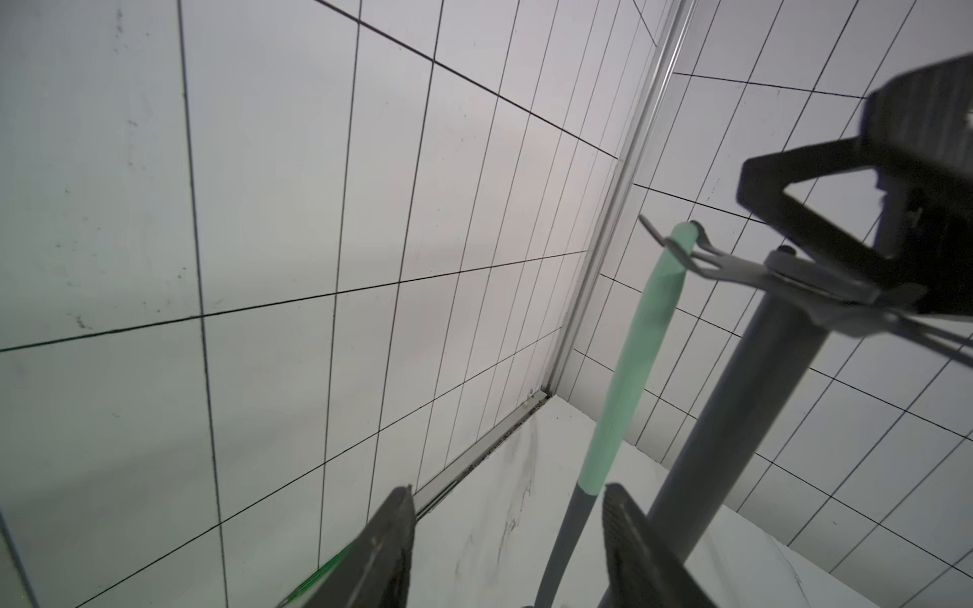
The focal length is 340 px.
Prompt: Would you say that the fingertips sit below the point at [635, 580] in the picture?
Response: No.

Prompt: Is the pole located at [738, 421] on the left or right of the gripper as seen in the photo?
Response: Right!

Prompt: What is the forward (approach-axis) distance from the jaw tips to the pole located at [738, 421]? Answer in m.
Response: 0.025m.

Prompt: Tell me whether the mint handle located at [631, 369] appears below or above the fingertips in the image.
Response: Above.

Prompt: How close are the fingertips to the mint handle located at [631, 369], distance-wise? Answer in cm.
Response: Roughly 6.5cm.

